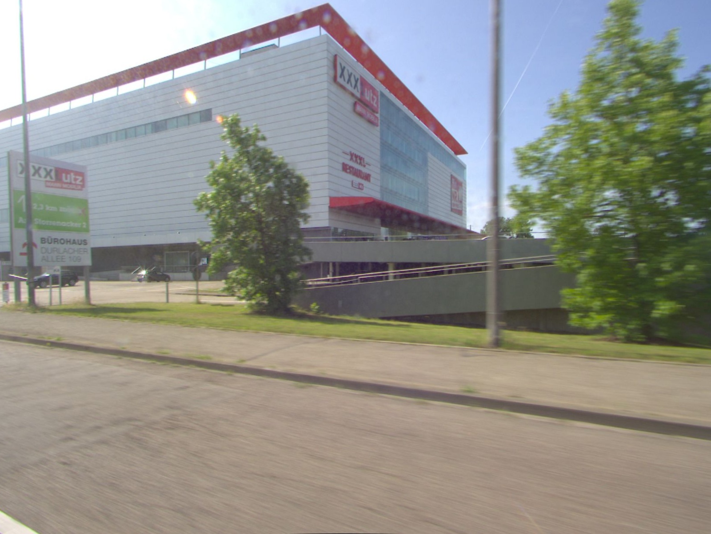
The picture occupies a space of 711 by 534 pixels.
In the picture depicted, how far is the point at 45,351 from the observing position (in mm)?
8206

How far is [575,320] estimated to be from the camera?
11.8 metres

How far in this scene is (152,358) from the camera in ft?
24.5

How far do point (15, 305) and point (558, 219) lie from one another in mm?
18515

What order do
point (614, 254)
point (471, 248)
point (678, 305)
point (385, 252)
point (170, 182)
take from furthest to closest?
1. point (170, 182)
2. point (385, 252)
3. point (471, 248)
4. point (614, 254)
5. point (678, 305)

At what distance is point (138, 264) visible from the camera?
6150cm

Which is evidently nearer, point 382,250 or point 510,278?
point 510,278

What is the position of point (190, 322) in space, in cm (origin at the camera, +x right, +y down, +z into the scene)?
(-420, 137, 1098)

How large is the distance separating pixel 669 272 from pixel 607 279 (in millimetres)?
1286

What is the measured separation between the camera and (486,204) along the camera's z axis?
7586 millimetres

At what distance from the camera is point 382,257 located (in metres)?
28.0

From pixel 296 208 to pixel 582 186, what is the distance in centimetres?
898

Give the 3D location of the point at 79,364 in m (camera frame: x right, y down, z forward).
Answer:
(-4.52, 1.53, 6.99)

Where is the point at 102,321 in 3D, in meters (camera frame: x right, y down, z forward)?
(-6.85, 1.41, 11.61)

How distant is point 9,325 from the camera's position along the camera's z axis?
433 inches

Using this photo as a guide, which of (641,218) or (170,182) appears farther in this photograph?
(170,182)

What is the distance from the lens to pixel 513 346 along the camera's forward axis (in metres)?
7.42

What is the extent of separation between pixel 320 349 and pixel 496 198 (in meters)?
3.92

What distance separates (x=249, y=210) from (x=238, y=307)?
159 inches

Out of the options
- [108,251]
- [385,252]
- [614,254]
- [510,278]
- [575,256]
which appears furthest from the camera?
[108,251]

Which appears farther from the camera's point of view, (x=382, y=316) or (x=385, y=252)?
(x=385, y=252)

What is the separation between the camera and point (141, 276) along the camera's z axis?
51.0 meters

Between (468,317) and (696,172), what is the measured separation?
800 cm
